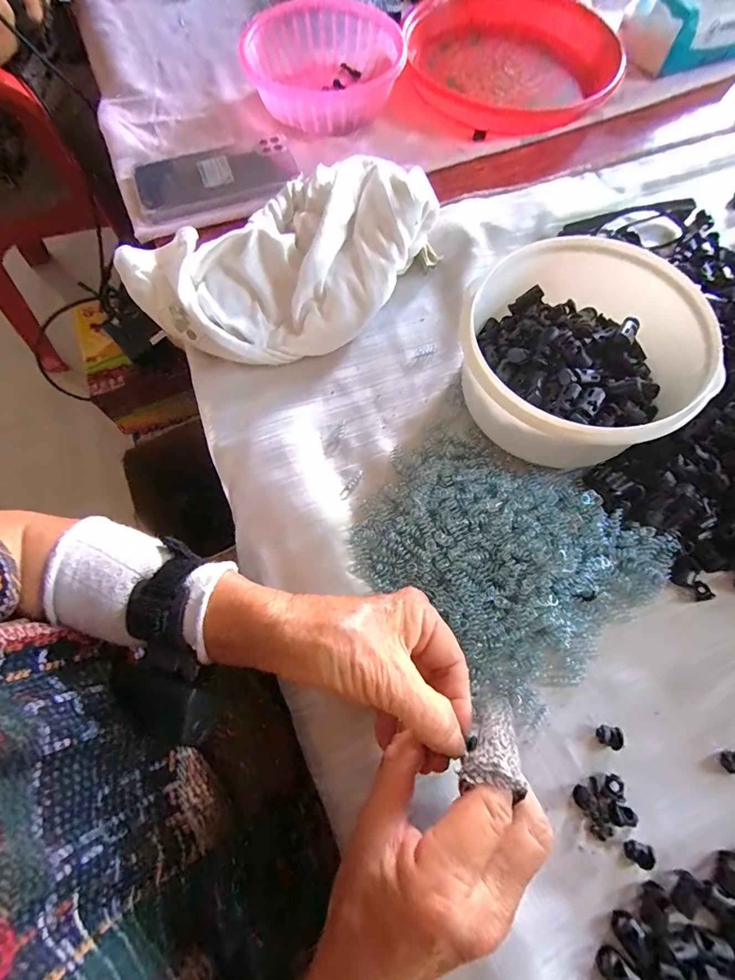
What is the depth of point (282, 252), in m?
0.334
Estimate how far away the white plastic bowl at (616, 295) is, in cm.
31.2
